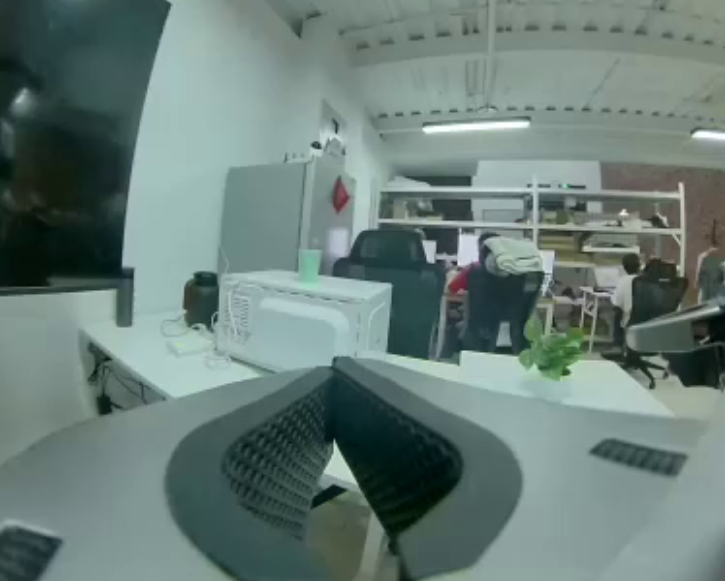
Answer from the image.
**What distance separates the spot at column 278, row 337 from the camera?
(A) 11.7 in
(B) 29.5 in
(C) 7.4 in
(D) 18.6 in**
B

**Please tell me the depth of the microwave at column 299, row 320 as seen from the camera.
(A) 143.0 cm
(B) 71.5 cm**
B

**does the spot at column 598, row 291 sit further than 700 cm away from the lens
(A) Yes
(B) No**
B

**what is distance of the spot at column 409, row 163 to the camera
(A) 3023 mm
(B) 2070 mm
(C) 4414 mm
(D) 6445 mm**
C

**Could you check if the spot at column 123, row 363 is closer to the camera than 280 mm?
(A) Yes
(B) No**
B

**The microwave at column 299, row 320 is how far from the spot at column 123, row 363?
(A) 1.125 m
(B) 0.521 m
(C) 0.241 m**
B

